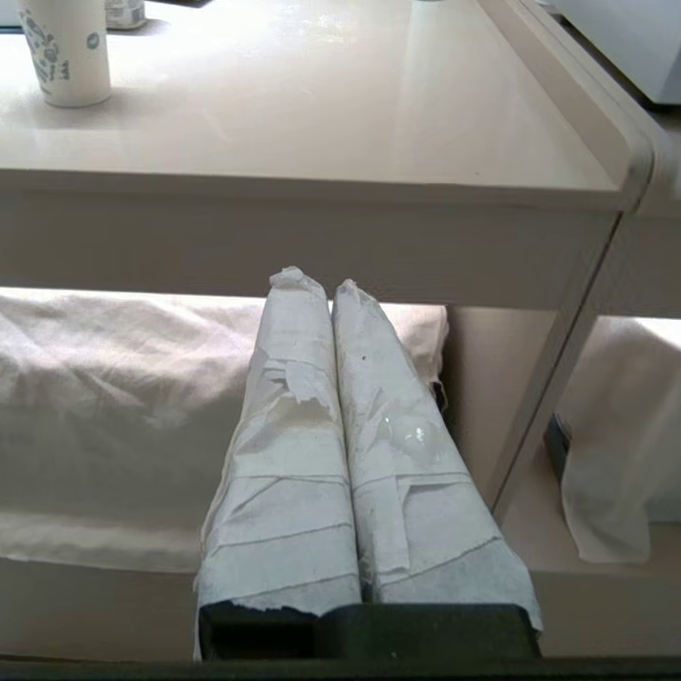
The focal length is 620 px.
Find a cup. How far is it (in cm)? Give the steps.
Position in the image: (79, 70)
Edges: (31, 54), (106, 49)
Apparent size = √((106 − 31)² + (54 − 49)²) = 75 px
True size ≈ 5.4 cm
Distance from the camera = focal length × true size / apparent size = 620 × 5.4 / 75 = 44.6 cm
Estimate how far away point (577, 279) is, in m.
0.45
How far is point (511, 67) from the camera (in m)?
0.56
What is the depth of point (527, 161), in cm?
41.7
